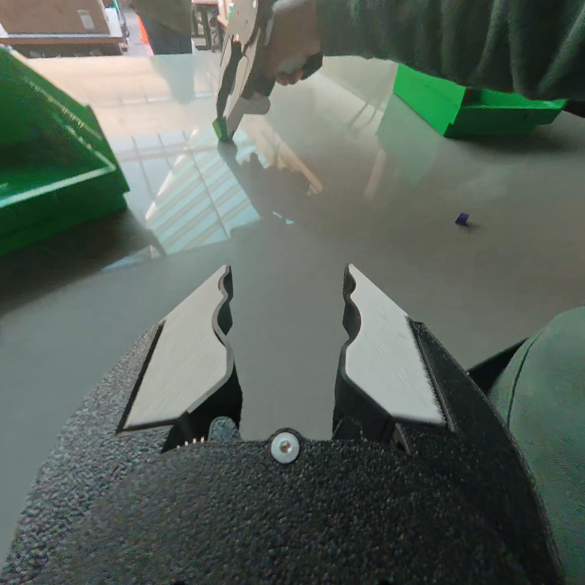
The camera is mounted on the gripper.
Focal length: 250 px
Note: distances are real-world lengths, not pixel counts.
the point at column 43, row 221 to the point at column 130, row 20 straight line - 700.2 centimeters.
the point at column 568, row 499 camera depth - 12.1 centimeters.
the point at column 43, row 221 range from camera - 24.1 centimeters.
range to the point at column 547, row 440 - 13.1 centimeters.
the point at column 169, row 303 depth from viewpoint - 22.3 centimeters.
